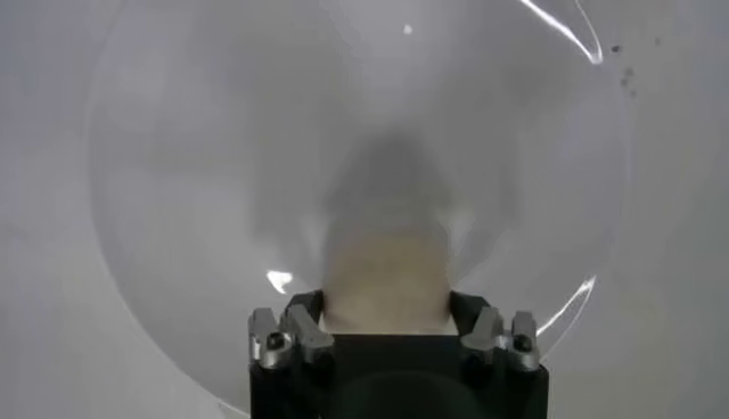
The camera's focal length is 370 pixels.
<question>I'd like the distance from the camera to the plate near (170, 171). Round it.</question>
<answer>23 cm</answer>
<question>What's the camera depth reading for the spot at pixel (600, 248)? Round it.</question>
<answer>25 cm</answer>
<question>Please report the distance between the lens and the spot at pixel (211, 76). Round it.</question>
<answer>23 cm</answer>
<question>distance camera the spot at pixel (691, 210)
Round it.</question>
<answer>26 cm</answer>
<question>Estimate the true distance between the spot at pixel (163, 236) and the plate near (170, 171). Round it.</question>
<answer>4 cm</answer>
